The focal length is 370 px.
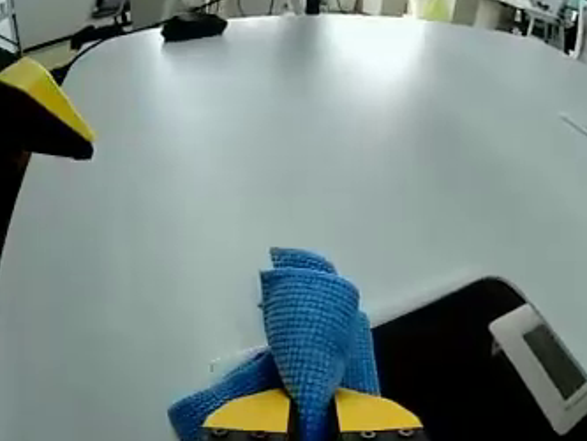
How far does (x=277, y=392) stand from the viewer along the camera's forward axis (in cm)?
10.2

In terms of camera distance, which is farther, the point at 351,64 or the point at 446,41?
the point at 446,41

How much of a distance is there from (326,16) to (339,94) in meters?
0.411

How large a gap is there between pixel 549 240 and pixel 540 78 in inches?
18.95

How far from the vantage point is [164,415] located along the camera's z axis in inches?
4.76

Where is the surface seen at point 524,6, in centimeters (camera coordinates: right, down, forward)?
(229.4, -214.2, 272.2)

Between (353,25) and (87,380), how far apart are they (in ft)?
2.174

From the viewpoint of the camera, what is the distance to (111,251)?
0.181 metres

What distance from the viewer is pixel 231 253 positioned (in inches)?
7.24

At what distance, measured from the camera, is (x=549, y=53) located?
0.736 metres

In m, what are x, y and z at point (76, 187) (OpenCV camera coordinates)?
(-0.146, -0.022, 0.220)

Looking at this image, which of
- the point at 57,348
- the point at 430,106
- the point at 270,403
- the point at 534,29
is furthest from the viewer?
the point at 534,29

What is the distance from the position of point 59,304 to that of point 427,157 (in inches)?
10.08

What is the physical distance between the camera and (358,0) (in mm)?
4369

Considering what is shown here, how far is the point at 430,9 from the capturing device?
3.473 meters

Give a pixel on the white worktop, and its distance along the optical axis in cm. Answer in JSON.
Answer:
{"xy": [413, 149], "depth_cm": 27.1}

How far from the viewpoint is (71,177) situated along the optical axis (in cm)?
22.9

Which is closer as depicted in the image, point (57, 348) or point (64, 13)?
point (57, 348)
